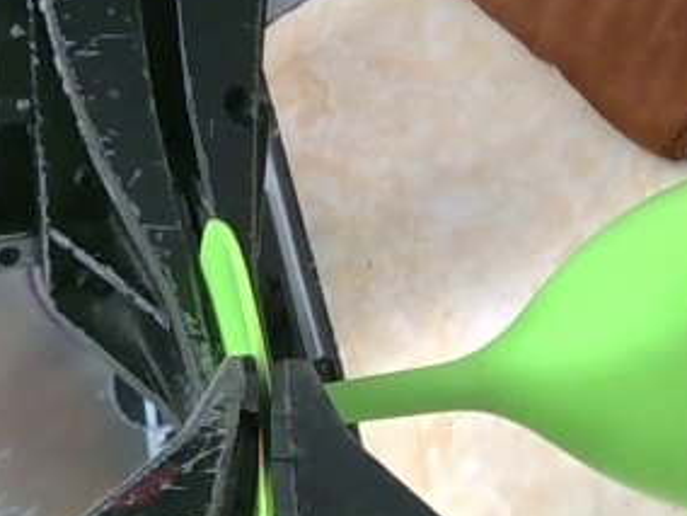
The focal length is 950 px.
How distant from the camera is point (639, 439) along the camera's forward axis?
0.178 m

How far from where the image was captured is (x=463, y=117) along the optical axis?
0.590 meters

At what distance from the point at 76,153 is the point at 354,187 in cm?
39.7

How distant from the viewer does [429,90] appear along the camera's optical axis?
615 millimetres

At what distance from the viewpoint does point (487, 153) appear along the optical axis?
568mm

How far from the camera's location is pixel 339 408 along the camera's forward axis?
180 millimetres

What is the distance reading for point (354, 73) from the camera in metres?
0.657

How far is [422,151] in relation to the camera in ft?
1.950

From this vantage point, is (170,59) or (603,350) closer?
(603,350)

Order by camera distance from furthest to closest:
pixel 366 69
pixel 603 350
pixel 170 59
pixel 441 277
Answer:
pixel 366 69 > pixel 441 277 > pixel 170 59 > pixel 603 350

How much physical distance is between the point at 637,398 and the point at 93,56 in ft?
0.417

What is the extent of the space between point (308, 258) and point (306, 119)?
11.4 centimetres

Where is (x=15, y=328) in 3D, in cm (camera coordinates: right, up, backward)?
(-24.6, -5.2, -70.1)

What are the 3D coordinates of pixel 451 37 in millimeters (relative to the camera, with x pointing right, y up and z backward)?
(70, 145, -626)

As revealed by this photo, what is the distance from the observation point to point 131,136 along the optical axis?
198 mm

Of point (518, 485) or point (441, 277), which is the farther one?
point (441, 277)

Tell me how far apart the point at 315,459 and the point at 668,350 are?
9.7 cm

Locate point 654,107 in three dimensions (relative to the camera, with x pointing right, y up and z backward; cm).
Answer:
(16.2, 7.9, -50.3)

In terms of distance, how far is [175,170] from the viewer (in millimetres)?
206

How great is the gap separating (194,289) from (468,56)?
1.472 feet

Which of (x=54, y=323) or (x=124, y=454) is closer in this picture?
(x=124, y=454)

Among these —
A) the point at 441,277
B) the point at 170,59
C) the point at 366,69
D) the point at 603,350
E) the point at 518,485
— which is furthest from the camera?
the point at 366,69

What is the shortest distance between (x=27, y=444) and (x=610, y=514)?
0.391 m
